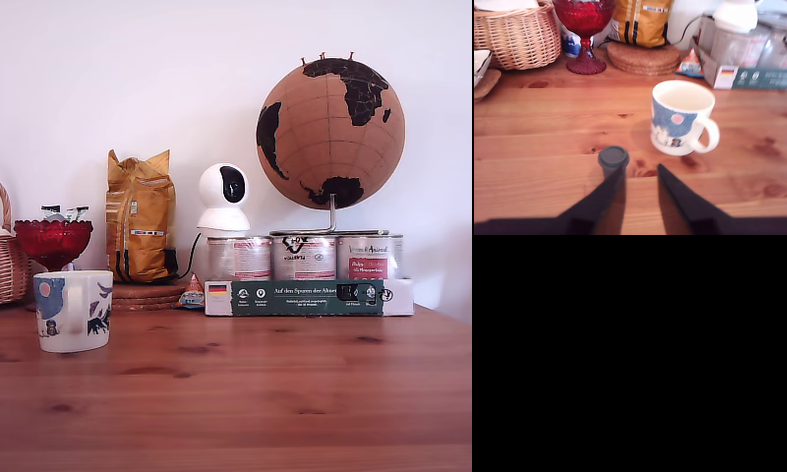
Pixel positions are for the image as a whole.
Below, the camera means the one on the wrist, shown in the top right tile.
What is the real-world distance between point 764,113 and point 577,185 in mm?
363

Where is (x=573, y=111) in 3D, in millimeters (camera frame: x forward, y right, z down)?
(401, -98, -10)

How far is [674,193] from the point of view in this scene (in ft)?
0.313

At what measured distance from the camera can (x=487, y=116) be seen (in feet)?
1.234

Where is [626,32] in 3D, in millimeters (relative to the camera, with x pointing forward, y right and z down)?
(561, -11, -204)

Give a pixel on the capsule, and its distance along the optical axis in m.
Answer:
(613, 157), 0.264 m

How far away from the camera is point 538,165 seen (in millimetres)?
301

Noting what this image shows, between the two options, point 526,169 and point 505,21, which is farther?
point 505,21

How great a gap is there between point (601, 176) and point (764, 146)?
0.252 m

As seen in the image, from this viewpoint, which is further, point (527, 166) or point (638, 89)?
point (638, 89)

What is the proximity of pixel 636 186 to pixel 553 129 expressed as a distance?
16.1cm

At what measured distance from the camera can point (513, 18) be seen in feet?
1.412

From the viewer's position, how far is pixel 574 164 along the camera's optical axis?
307mm

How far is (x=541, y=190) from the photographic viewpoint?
0.272m

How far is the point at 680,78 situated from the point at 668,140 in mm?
264

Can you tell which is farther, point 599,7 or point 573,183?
point 599,7

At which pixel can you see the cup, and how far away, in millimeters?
(681, 119), 289 millimeters

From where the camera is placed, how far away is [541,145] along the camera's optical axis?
33.2 centimetres

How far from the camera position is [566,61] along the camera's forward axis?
1.859 feet
